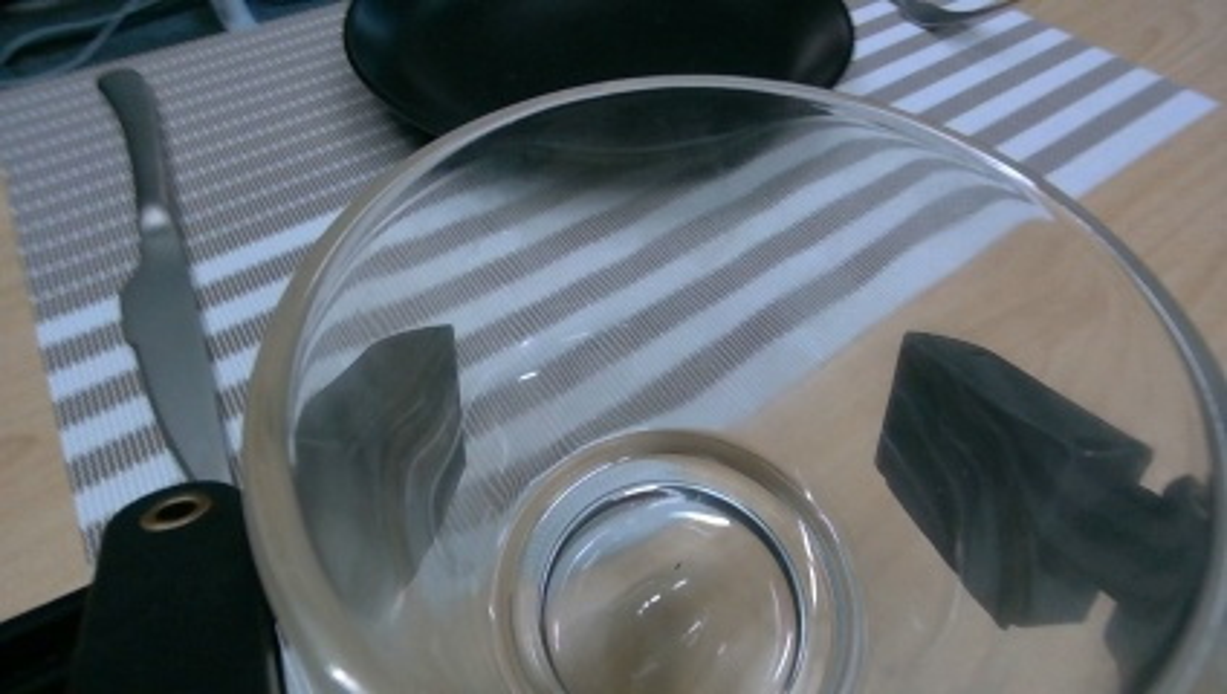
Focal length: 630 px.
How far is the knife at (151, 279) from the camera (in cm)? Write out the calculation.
Physical size ≈ 2.0 cm
Endpoints: (127, 285), (189, 272)
Size in pixels = sqrt((189 - 127)^2 + (285 - 272)^2) = 63 px
Distance = focal length * physical size / size in pixels = 630 * 2.0 / 63 = 20.0 cm
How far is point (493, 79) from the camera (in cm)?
27.0
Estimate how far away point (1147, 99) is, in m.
0.27
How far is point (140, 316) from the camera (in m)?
0.20
